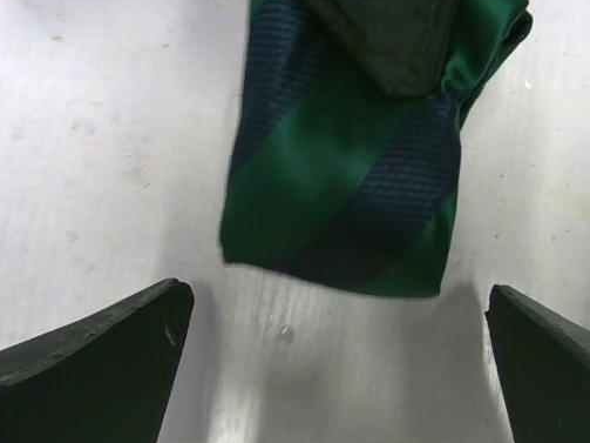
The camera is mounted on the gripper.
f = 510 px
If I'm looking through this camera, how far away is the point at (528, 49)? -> Approximately 17 centimeters.
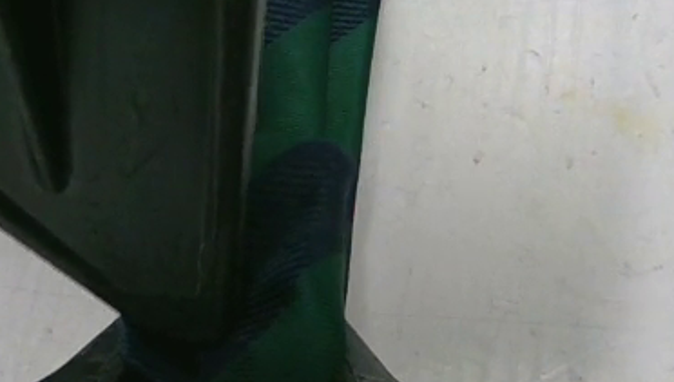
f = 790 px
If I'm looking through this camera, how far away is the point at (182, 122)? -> Approximately 8 centimeters.
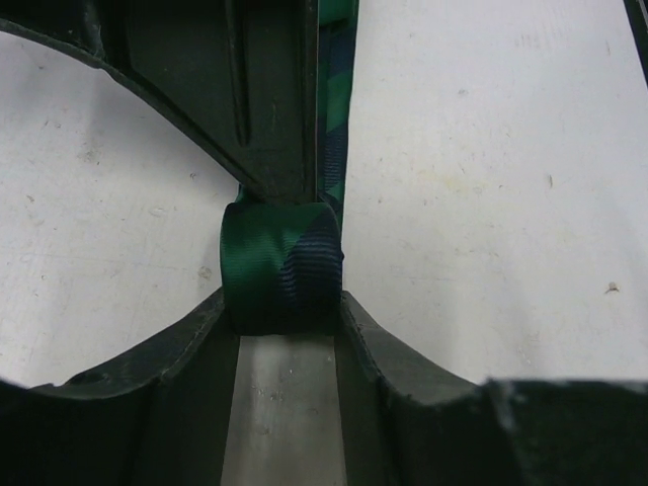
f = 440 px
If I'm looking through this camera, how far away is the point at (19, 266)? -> Approximately 15 centimeters.
